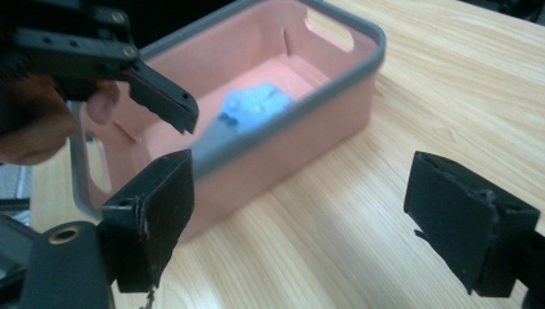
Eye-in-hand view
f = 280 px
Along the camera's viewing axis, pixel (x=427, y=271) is 194 mm out.
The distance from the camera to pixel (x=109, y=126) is 311 mm.
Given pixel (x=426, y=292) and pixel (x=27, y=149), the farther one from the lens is pixel (x=426, y=292).
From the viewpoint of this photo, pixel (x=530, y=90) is 262 mm away.
